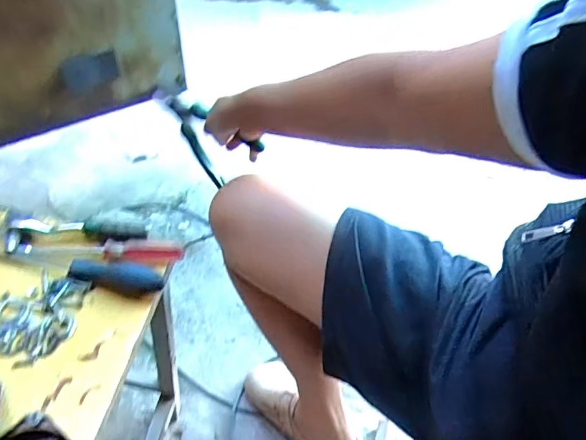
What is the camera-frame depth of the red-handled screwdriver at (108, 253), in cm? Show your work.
Opposite edges: (37, 252), (183, 252)
Real span across the view ~ 15.9 cm
Apparent span = 183 - 37 = 146 px
Focal length ~ 460 px
Depth = focal length * real span / apparent span = 460 * 15.9 / 146 = 50.1 cm
